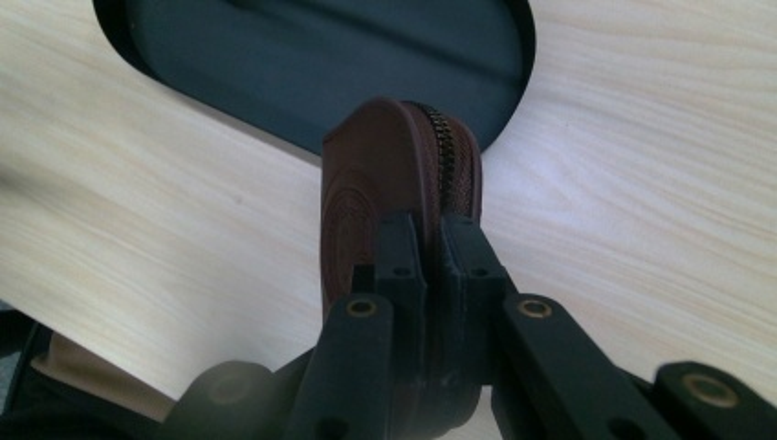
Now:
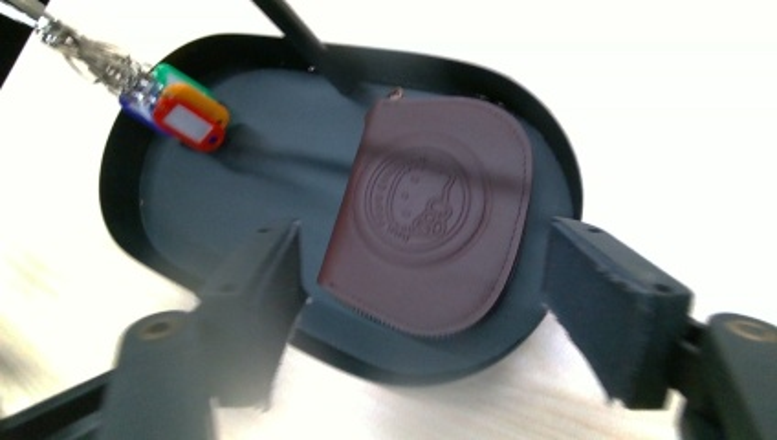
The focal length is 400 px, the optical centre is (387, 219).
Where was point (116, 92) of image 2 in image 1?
out of view
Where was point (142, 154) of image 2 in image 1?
out of view
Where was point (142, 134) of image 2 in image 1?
out of view
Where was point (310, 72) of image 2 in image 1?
out of view
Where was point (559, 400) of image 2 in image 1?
[490, 199]
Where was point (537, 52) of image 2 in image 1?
out of view
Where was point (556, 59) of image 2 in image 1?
out of view
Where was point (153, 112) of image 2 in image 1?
out of view
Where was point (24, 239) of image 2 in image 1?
out of view
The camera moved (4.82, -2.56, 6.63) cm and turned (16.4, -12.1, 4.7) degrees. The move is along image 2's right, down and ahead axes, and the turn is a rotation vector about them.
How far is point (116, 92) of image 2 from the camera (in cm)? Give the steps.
In image 1: out of view, so can't triangulate
Depth by eye ≈ 21.7 cm
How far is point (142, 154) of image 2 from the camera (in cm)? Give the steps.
In image 1: out of view, so can't triangulate
Depth by eye ≈ 28.7 cm
